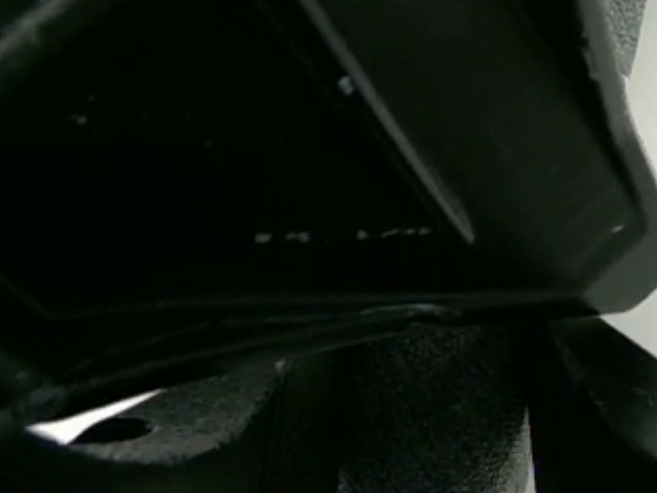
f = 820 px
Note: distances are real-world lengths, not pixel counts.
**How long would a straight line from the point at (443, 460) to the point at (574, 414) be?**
Straight line: 4 cm.

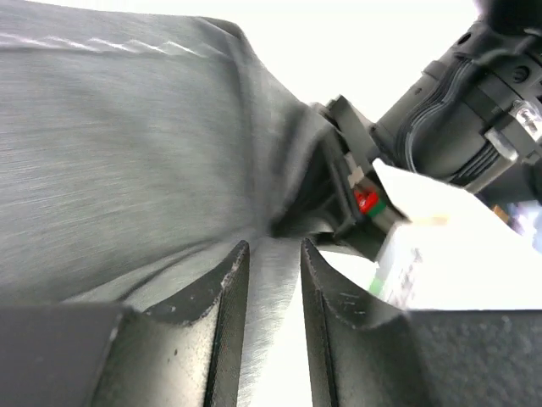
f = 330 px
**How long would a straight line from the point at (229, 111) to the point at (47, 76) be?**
Straight line: 11 cm.

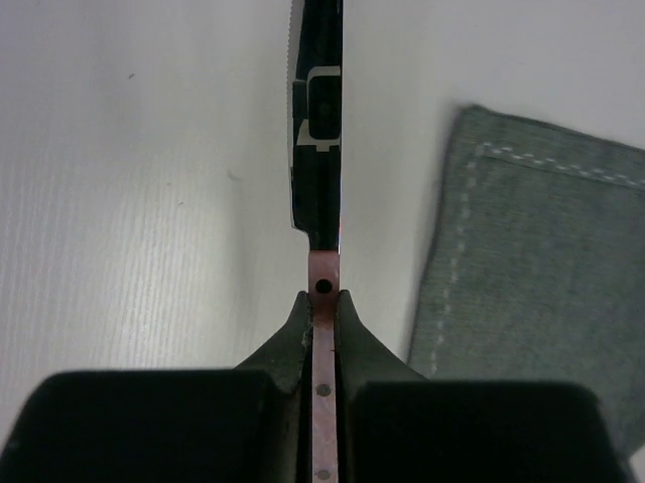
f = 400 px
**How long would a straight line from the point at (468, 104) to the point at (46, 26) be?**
Straight line: 24 cm.

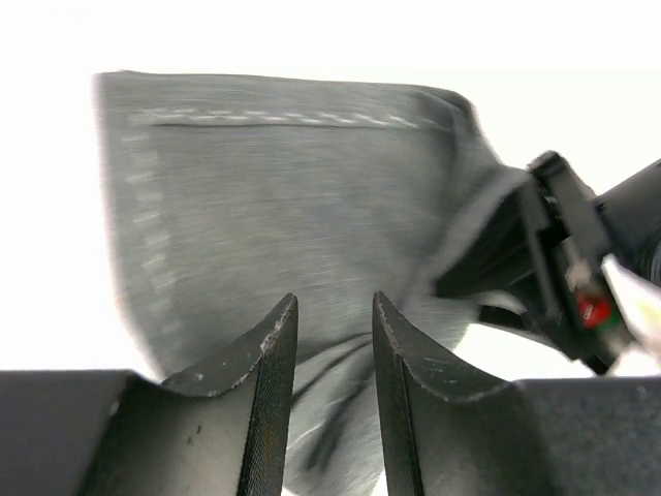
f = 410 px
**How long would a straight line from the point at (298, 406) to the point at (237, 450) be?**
Straight line: 17 cm.

